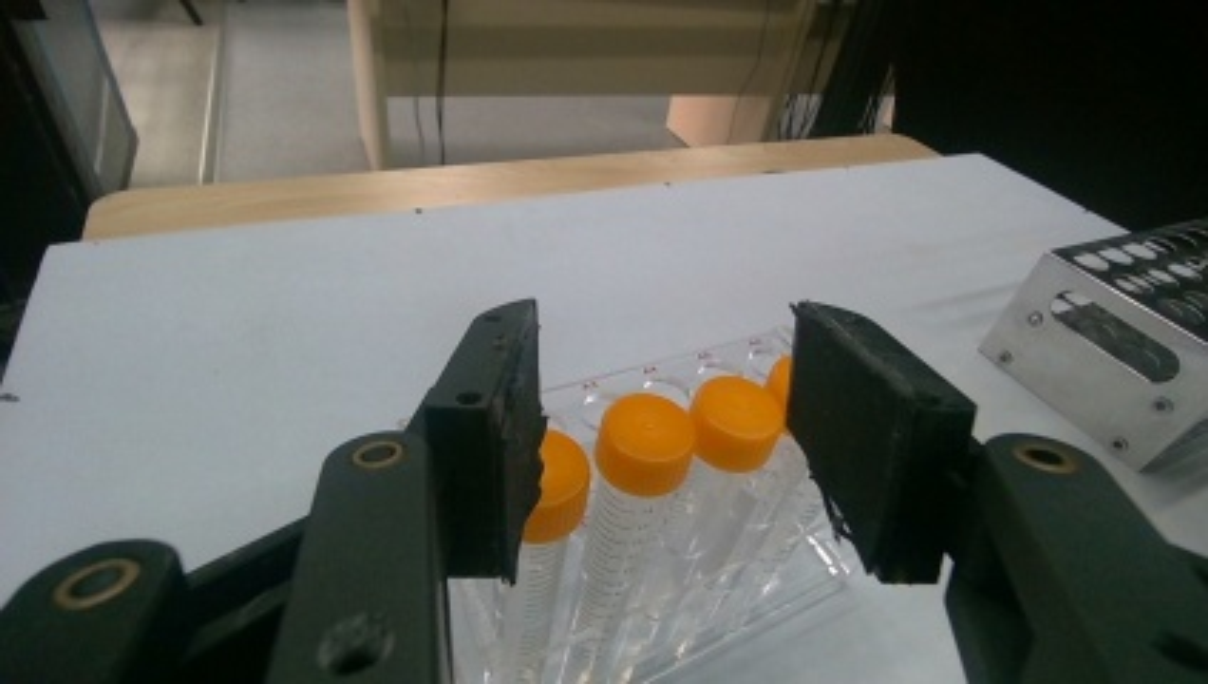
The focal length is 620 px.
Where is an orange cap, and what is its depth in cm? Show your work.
Pixel: (642, 446)
Endpoints: (645, 394), (645, 494)
Size in pixels = 494 - 394 = 100 px
Real size ~ 2.2 cm
Distance from the camera = focal length * real size / size in pixels = 620 * 2.2 / 100 = 13.6 cm
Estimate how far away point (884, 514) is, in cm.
7.9
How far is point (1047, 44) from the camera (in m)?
1.144
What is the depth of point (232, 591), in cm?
6.5
